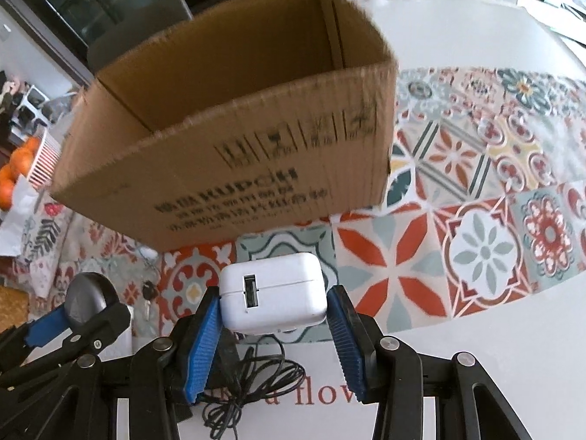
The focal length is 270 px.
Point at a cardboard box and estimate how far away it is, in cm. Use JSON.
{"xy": [252, 117], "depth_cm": 11.1}
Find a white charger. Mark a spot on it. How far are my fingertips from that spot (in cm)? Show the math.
Where the fingertips would meet: pixel (276, 297), depth ≈ 12.9 cm
White charger: pixel (278, 294), depth ≈ 10.5 cm
Forward = object depth - fingertip depth = 10.5 - 12.9 = -2.4 cm
Right of the fingertips ≈ 0.1 cm
Down from the fingertips ≈ -0.8 cm
Total distance = √(forward² + right² + down²) = √((-2.4)² + 0.1² + (-0.8)²) = 2.5 cm
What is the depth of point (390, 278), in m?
0.20
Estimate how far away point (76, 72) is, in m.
1.18
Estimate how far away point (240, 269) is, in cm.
11.0
